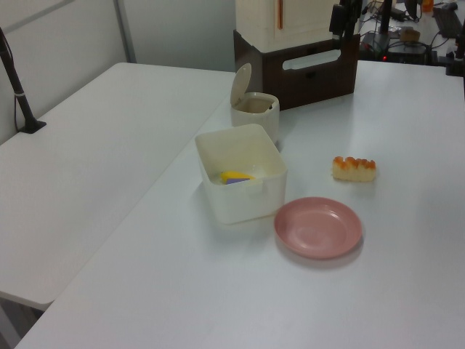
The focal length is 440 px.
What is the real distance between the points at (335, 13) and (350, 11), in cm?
5.0
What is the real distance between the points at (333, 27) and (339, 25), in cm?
3.2
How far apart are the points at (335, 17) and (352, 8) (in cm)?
5.6
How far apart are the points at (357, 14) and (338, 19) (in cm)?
10.0
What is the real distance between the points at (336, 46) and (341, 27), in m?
0.047
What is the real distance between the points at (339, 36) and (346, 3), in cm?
7.4
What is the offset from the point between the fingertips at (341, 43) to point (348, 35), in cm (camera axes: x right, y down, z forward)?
2.3, -2.6, 2.7
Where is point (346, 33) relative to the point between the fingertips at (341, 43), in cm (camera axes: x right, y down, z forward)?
1.8, -3.2, 2.7
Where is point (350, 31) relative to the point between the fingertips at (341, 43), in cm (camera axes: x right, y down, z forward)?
2.6, -3.5, 1.8
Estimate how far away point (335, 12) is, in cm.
99.5
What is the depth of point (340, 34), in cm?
103.0
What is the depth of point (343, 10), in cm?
98.5
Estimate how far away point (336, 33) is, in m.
1.014
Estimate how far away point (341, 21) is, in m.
0.996
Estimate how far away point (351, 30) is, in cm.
110.9
